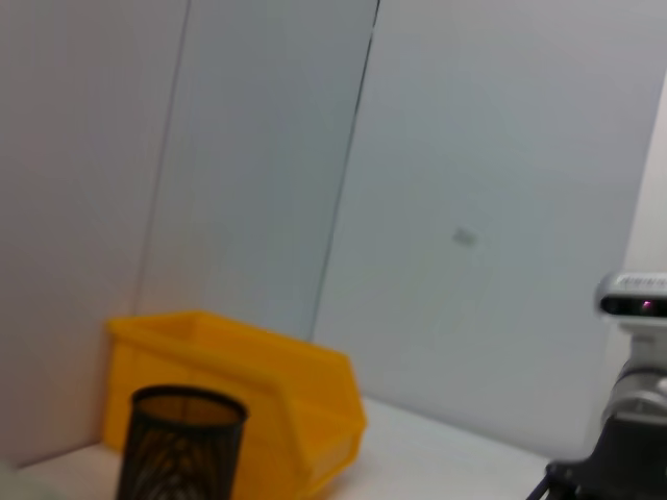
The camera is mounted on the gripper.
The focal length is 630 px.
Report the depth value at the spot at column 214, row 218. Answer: The depth is 695 mm.
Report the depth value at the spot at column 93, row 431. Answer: The depth is 594 mm.
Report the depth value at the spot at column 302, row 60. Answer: The depth is 795 mm.
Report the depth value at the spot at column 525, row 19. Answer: The depth is 877 mm.
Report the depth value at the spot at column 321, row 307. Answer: The depth is 981 mm.
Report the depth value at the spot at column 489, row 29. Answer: The depth is 894 mm.
